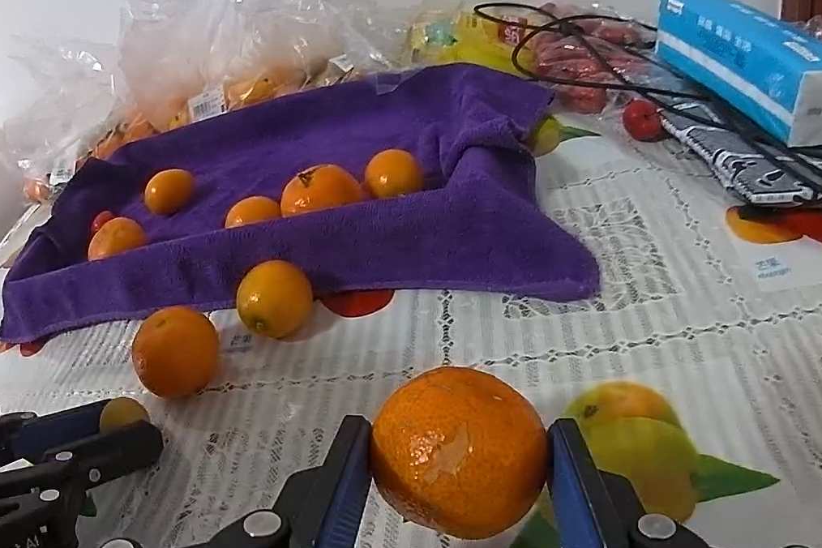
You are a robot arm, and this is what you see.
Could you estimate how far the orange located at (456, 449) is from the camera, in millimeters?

101mm

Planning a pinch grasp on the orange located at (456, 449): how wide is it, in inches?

1.6in

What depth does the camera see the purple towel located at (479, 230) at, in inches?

8.2in

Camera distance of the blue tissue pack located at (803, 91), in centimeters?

22.2cm

